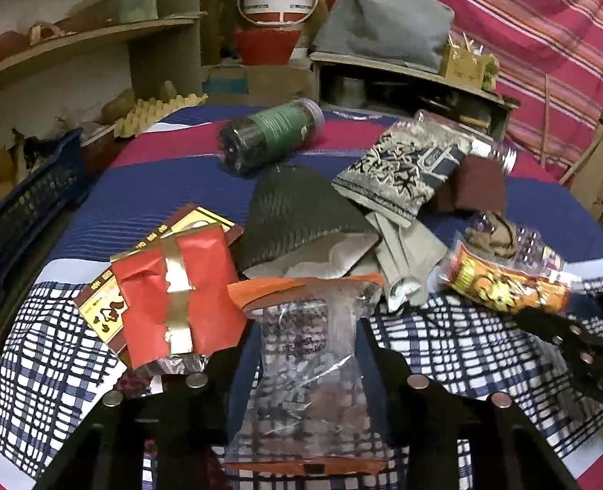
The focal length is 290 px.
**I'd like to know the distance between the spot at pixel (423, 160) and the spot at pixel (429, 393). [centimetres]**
Roughly 18.8 cm in a straight line.

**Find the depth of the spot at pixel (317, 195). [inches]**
7.1 in.

